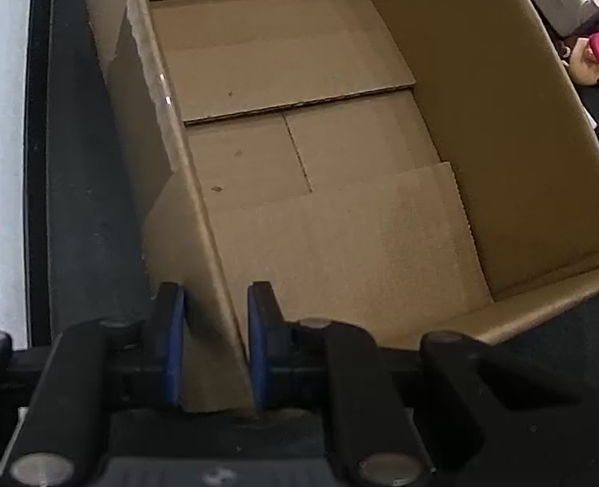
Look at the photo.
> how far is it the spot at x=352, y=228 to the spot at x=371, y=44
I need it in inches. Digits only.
3.7
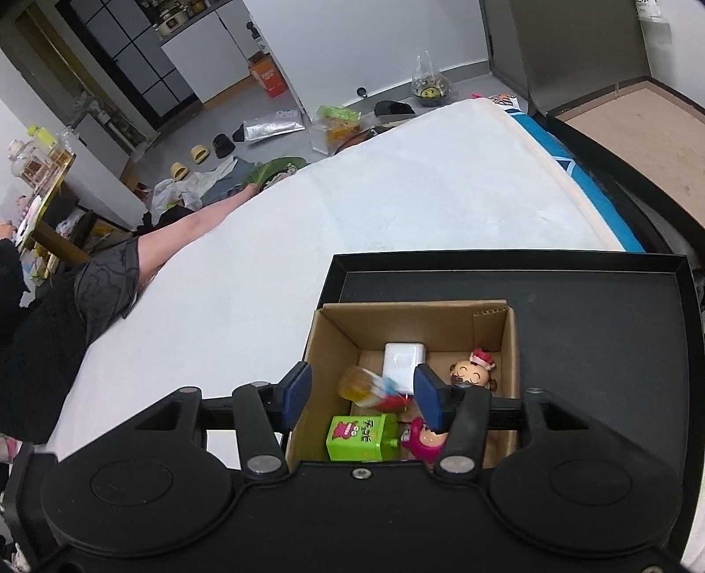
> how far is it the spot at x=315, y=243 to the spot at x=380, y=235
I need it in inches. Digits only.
3.7
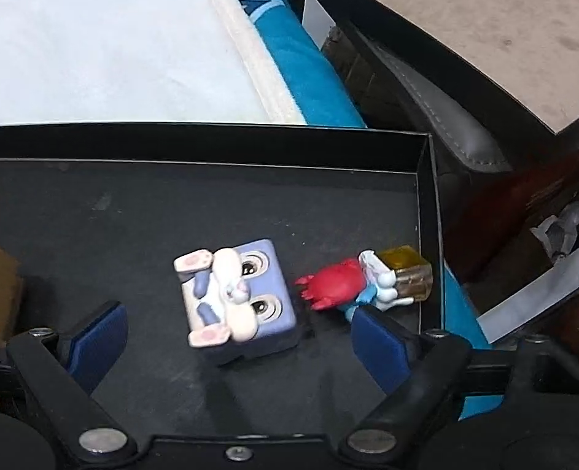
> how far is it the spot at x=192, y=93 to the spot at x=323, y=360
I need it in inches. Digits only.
7.8
